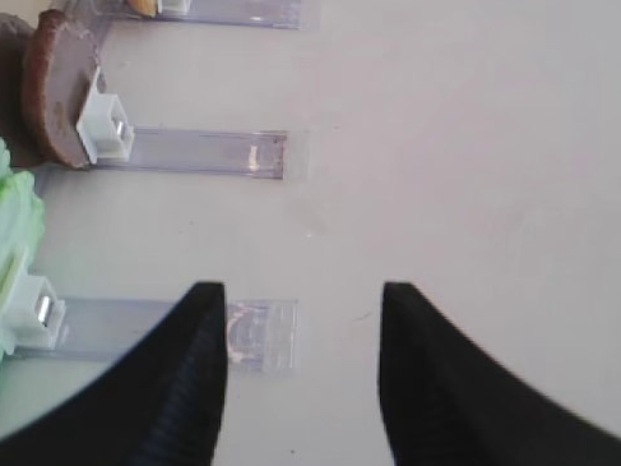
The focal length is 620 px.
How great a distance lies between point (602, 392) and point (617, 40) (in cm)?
26.9

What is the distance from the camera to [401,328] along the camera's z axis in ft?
0.341

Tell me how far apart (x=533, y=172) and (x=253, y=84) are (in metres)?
0.182

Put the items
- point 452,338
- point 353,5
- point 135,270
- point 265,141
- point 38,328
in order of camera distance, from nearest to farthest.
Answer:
1. point 452,338
2. point 38,328
3. point 135,270
4. point 265,141
5. point 353,5

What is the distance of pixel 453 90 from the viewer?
15.91 inches

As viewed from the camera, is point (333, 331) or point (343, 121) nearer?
point (333, 331)

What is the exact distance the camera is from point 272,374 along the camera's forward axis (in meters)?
0.292

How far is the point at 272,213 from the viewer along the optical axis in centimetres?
34.1

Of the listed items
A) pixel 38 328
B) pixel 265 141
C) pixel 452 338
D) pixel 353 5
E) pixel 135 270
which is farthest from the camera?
pixel 353 5

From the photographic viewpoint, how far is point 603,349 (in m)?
0.310

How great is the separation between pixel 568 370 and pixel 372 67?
0.222 metres

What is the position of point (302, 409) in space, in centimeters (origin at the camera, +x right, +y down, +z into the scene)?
(-0.3, 7.8, 28.4)

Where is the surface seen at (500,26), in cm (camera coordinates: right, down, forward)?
(13.7, -14.9, 44.3)

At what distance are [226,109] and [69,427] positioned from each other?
0.330 m

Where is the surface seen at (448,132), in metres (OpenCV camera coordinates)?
(0.085, -0.062, 0.383)

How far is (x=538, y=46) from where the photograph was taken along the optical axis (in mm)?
434

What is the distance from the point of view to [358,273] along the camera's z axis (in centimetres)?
32.4

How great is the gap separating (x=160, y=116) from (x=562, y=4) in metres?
0.310

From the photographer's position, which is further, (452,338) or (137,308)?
(137,308)

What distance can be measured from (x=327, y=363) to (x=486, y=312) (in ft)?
0.281

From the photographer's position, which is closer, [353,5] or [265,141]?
[265,141]

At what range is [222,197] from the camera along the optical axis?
346 mm

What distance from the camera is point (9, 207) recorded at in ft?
0.796
